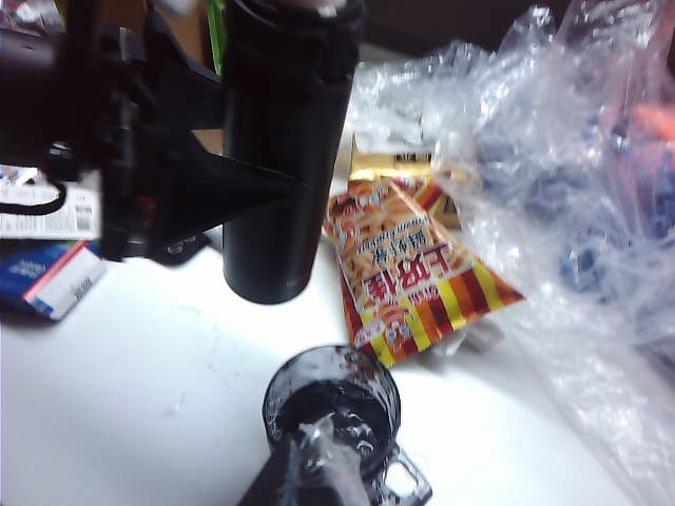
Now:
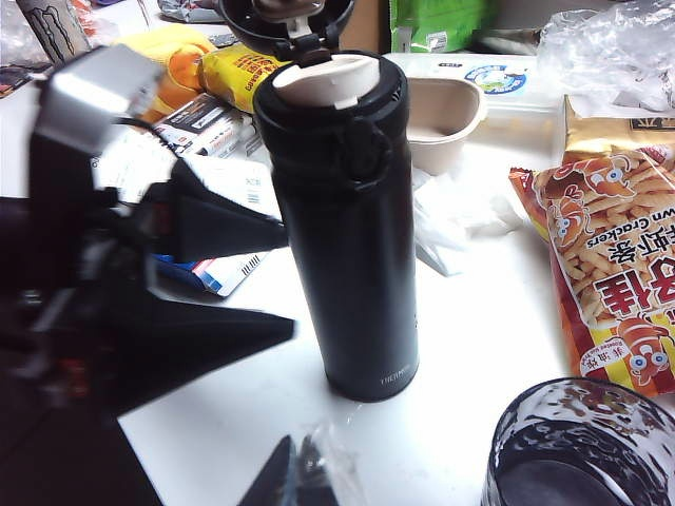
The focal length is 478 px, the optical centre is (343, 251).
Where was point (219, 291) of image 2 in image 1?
[52, 315]
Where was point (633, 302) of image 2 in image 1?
[386, 291]
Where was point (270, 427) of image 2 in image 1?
[105, 427]
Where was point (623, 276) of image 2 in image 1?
[380, 274]
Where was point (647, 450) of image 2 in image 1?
[376, 390]
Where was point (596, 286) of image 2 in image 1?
[363, 282]
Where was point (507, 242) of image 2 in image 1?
hidden
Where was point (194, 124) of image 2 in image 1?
hidden
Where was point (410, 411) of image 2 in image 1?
[229, 395]
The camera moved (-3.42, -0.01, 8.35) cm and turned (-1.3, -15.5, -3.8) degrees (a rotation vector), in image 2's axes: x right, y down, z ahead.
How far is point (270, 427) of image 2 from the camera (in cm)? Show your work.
Same point in image 1: (105, 427)
Lens distortion: small
Corrected for the turn = (105, 427) rotated by (1.3, 15.5, 3.8) degrees = (242, 389)
Disparity in y = 389 - 427 = -38 px
Pixels from centre = 389 - 251 = 138 px
Depth = (focal length · move down - pixels from centre · move ahead) / disparity = (478 · (-0.01) - 138 · 8.35) / (-38) = (-4.78 - 1152.3) / (-38) = -1157.08 / (-38) = 30.4 cm
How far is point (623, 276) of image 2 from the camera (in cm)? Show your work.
Same point in image 1: (380, 274)
Lens distortion: small
Corrected for the turn = (380, 274) rotated by (1.3, 15.5, 3.8) degrees = (515, 271)
Disparity in x = 515 - 623 = -108 px
Pixels from centre = 515 - 343 = 172 px
Depth = (focal length · move right - pixels from centre · move ahead) / disparity = (478 · (-3.42) - 172 · 8.35) / (-108) = (-1634.76 - 1436.2) / (-108) = -3070.96 / (-108) = 28.4 cm
